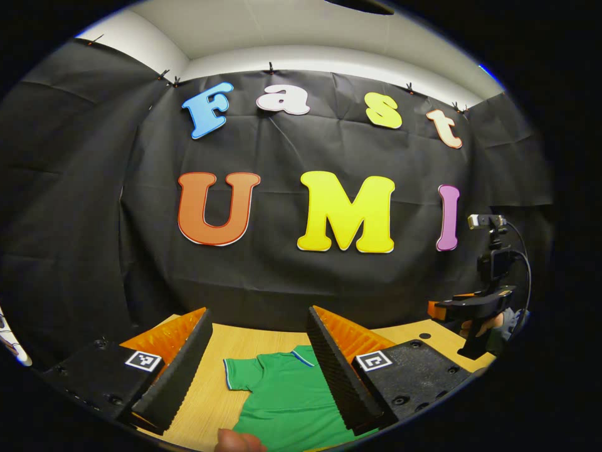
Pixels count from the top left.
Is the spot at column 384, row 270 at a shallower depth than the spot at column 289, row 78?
yes
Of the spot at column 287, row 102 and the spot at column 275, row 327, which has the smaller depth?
spot at column 275, row 327
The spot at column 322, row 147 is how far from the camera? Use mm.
750
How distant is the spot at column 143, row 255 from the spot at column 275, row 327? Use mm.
597
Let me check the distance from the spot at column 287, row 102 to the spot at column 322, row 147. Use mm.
337
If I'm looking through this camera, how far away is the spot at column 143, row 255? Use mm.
596
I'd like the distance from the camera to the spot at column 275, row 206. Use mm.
690
